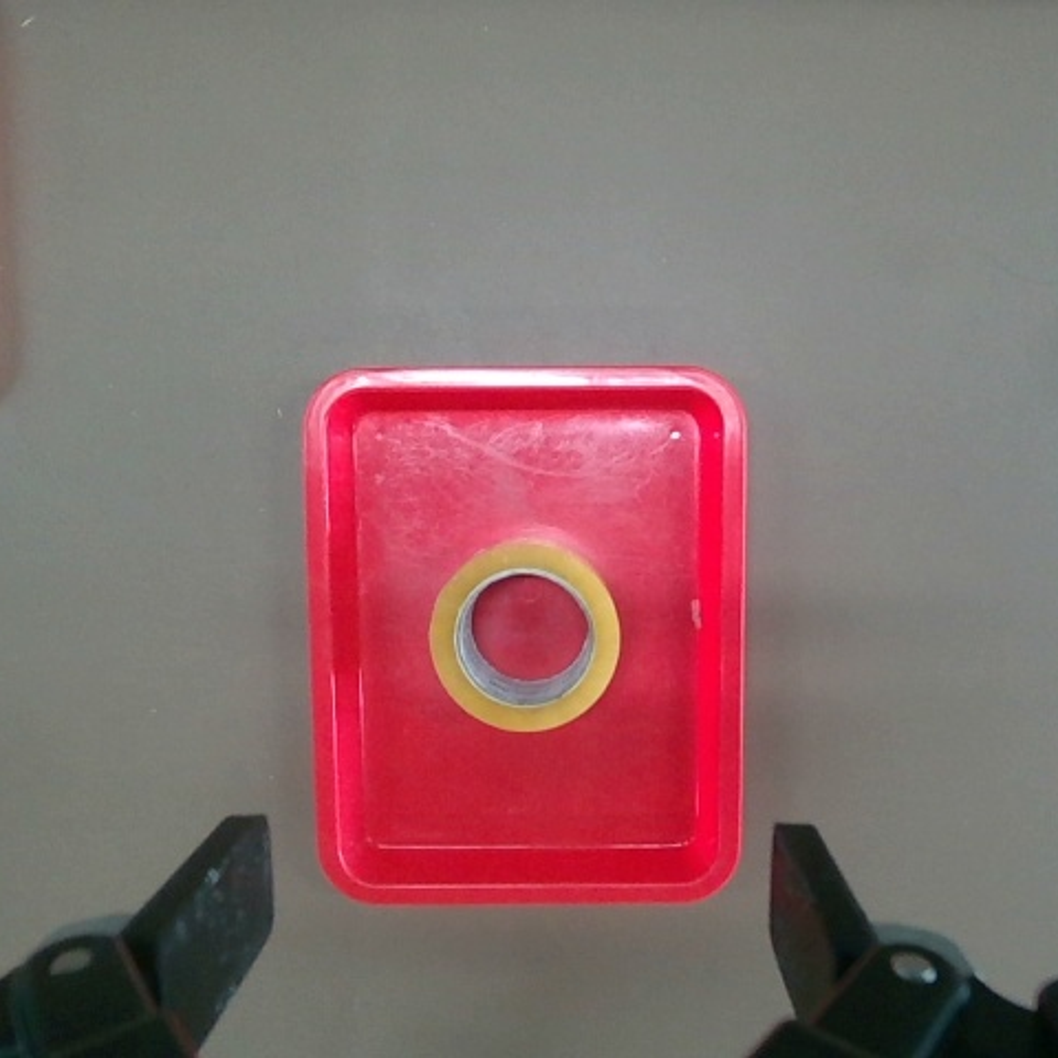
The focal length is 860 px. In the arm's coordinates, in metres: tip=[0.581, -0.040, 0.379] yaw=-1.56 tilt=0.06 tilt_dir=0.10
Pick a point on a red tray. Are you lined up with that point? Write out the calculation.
Red tray: at (463, 792)
Going straight down, the gripper lands at: (567, 594)
Offset right in the picture ≈ -0.070 m
Offset up in the picture ≈ -0.129 m
Picture right, in the arm's axes = (cos(yaw), sin(yaw)) = (cos(-1.56), sin(-1.56)) = (0.011, -1.000)
Picture up, in the arm's axes = (-sin(yaw), cos(yaw)) = (1.000, 0.011)
Move = offset right × picture right + offset up × picture up = -0.070 × (0.011, -1.000) + (-0.129) × (1.000, 0.011) = (-0.130, 0.069) m
Target = tip + move = (0.581, -0.040) + (-0.130, 0.069) = (0.451, 0.029) m
Distance to move = √((-0.130)² + 0.069²) = 0.147 m
Lined up (within 0.02 m)? 0.147 ≥ 0.02, so no
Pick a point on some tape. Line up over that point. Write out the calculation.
Tape: at (508, 704)
Going straight down, the gripper lands at: (567, 594)
Offset right in the picture ≈ -0.035 m
Offset up in the picture ≈ -0.059 m
Picture right, in the arm's axes = (cos(yaw), sin(yaw)) = (cos(-1.56), sin(-1.56)) = (0.011, -1.000)
Picture up, in the arm's axes = (-sin(yaw), cos(yaw)) = (1.000, 0.011)
Move = offset right × picture right + offset up × picture up = -0.035 × (0.011, -1.000) + (-0.059) × (1.000, 0.011) = (-0.059, 0.034) m
Target = tip + move = (0.581, -0.040) + (-0.059, 0.034) = (0.522, -0.006) m
Distance to move = √((-0.059)² + 0.034²) = 0.068 m
Lined up to begin with (within 0.02 m)? 0.068 ≥ 0.02, so no
